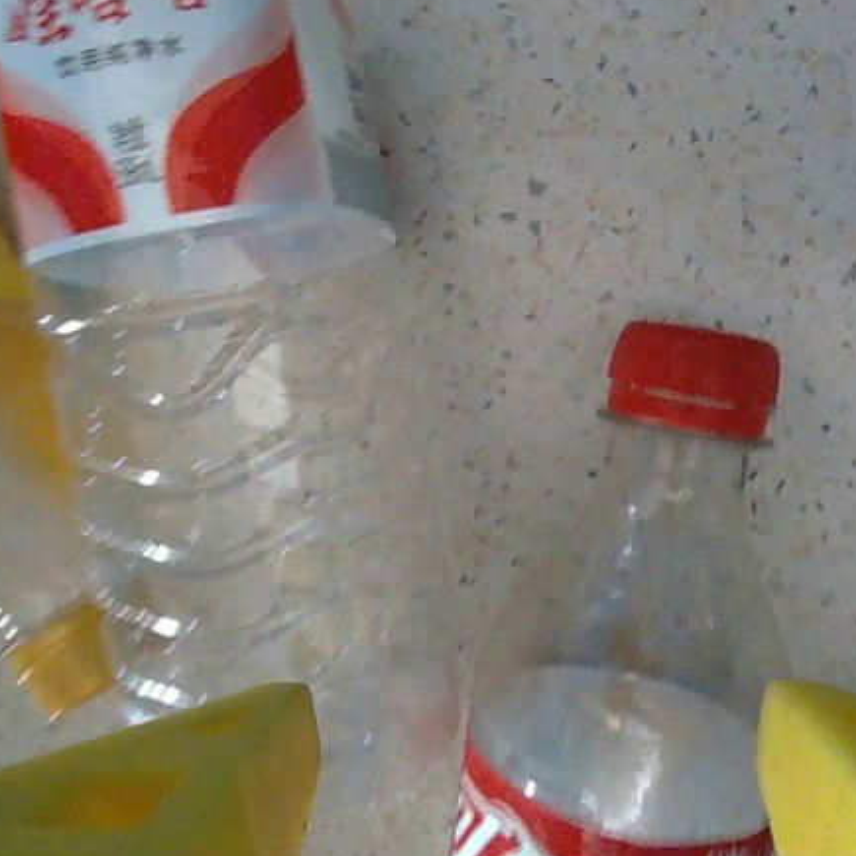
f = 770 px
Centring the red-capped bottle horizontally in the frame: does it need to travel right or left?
left
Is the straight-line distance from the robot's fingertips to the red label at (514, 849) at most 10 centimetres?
yep
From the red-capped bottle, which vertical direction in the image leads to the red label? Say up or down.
down
